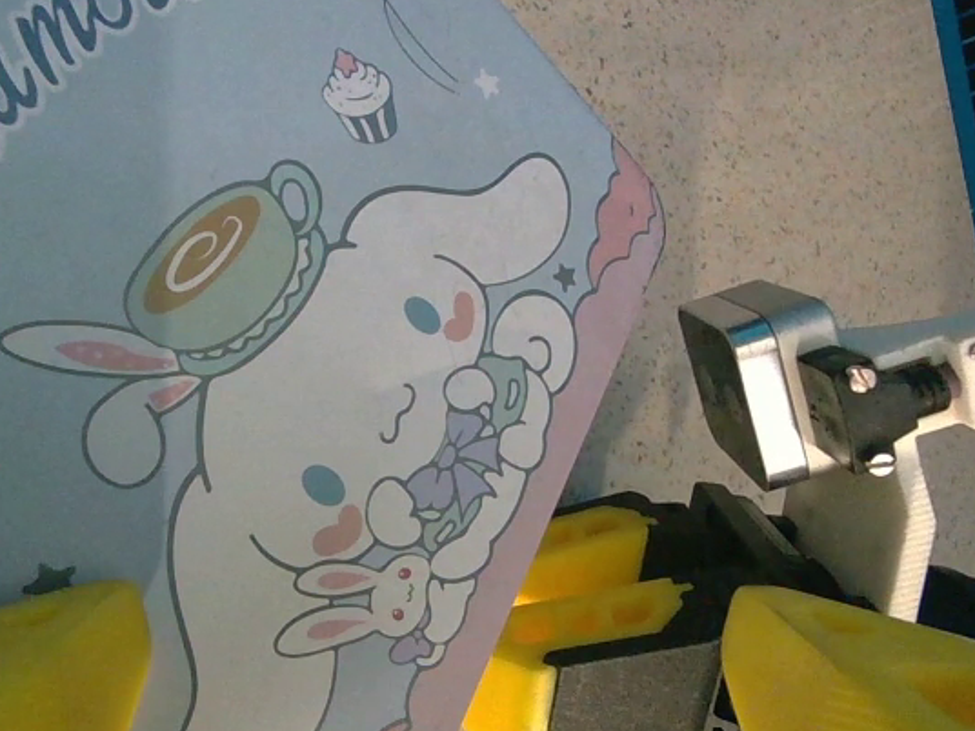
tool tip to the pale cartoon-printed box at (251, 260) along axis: 3.5 centimeters
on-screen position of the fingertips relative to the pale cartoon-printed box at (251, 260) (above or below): below
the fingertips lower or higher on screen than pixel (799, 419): lower
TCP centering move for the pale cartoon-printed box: 2.8 centimeters to the left, 3.7 centimeters up
